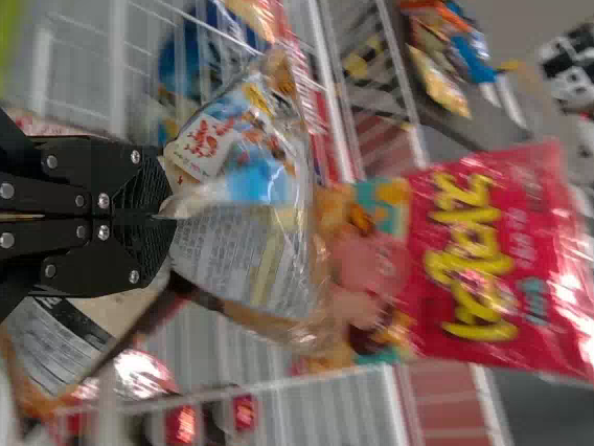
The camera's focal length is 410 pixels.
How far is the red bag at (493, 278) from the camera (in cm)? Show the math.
Real size ≈ 15.4 cm
Edges: (462, 159), (517, 368)
Apparent size = √((517 - 462)² + (368 - 159)²) = 216 px
Distance from the camera = focal length × real size / apparent size = 410 × 15.4 / 216 = 29.2 cm
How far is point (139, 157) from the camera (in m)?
0.150
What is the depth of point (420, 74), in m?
1.191
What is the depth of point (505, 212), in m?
0.292
